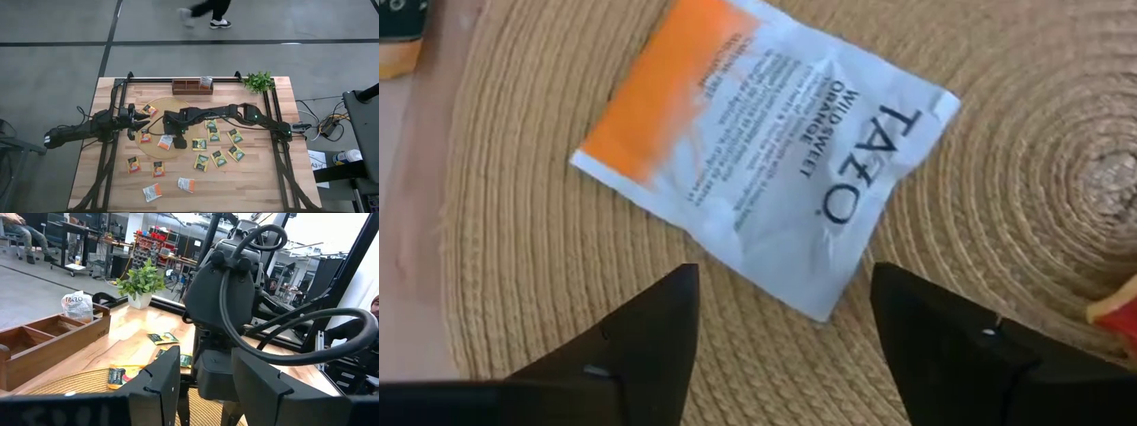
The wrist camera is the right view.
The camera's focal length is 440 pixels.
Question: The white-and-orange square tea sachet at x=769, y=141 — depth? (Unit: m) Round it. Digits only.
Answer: 0.12

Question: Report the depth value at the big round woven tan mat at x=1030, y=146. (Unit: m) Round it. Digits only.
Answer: 0.11

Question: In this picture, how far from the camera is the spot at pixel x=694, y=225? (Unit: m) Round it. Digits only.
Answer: 0.12

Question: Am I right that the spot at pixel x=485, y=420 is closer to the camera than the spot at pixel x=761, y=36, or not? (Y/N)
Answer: Y

